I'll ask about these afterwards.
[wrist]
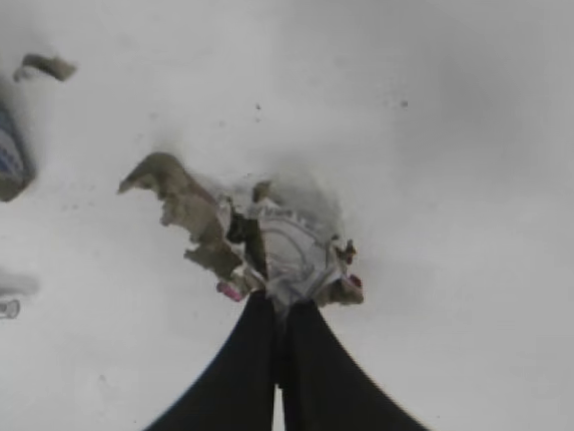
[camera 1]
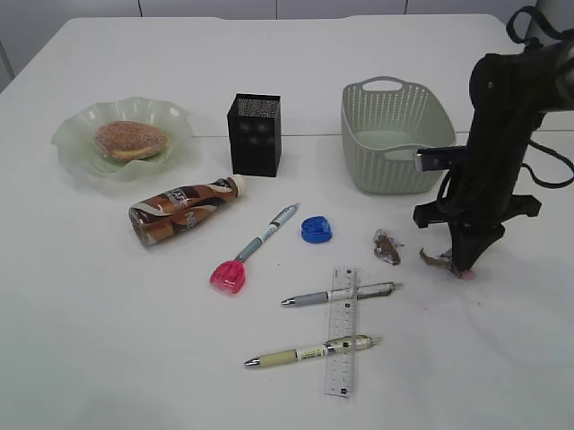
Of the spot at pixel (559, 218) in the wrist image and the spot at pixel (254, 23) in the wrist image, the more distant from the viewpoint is the spot at pixel (559, 218) in the wrist image.
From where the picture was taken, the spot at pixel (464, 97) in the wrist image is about 4.5in away.
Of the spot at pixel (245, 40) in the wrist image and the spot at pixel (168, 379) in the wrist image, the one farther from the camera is the spot at pixel (168, 379) in the wrist image.
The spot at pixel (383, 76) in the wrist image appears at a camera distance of 4.4in.
